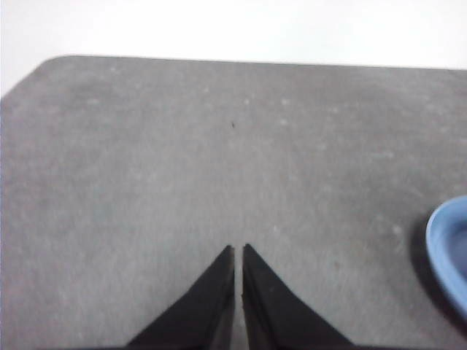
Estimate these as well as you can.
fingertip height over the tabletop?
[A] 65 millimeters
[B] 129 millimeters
[B] 129 millimeters
